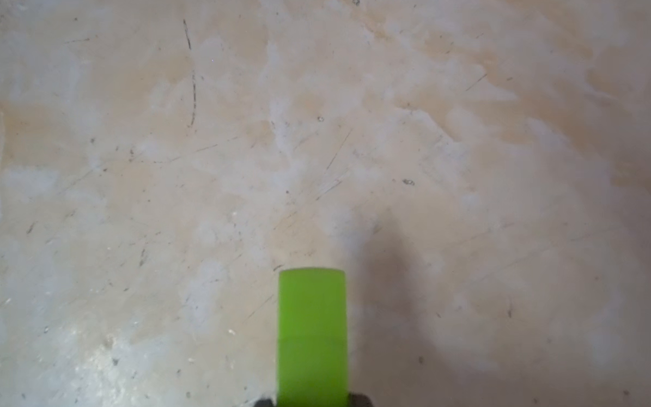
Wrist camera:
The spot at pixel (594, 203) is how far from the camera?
13.3 cm.
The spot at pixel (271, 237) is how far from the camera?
13.7 cm.
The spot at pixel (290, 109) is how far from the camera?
14.9 cm.
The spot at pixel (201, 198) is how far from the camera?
14.2 cm.
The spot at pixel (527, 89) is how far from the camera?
14.5 cm.
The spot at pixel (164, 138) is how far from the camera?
14.9 cm.
